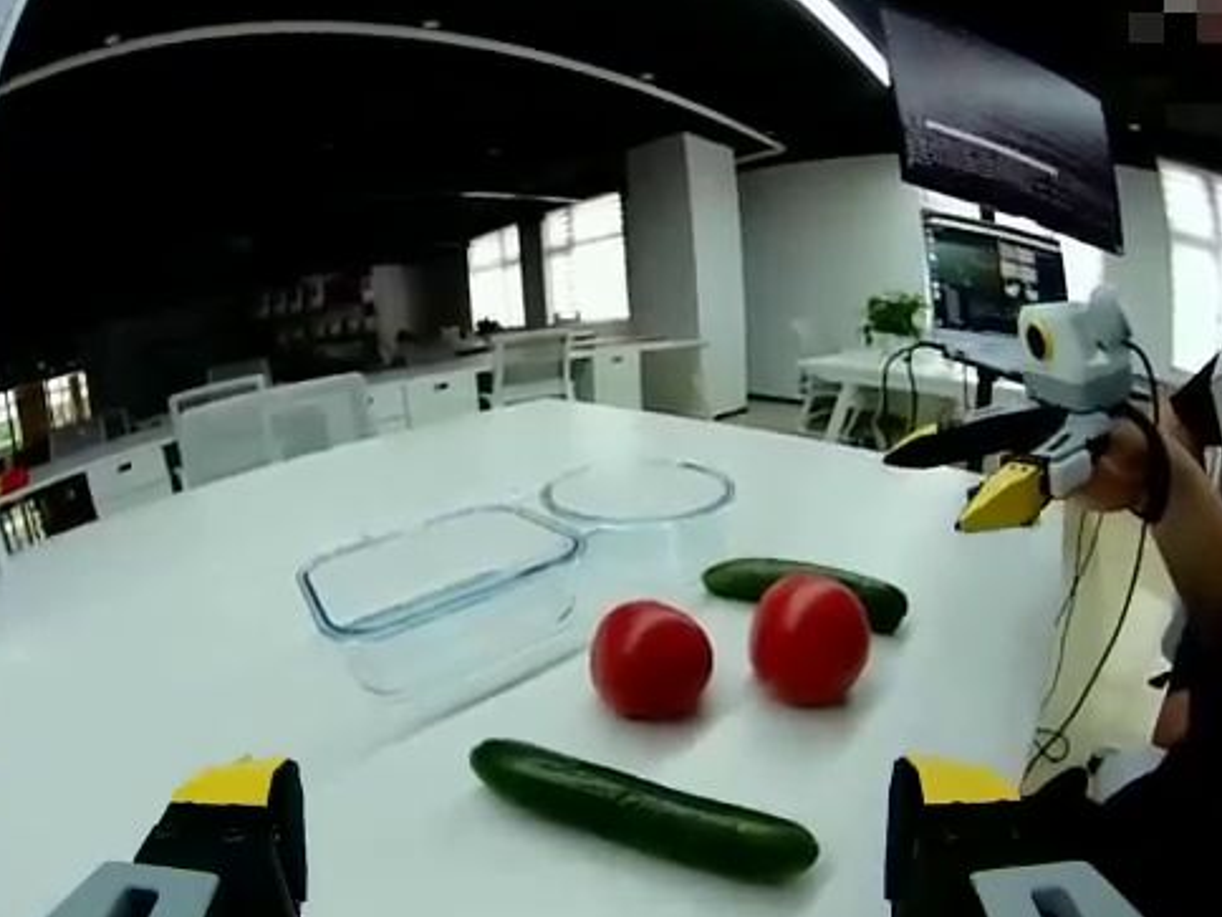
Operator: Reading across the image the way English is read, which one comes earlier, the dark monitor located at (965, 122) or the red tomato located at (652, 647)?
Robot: The red tomato.
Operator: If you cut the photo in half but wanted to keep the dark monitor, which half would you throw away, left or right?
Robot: Left.
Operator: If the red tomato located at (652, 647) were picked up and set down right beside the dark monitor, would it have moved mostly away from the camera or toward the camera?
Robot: Away from the camera.
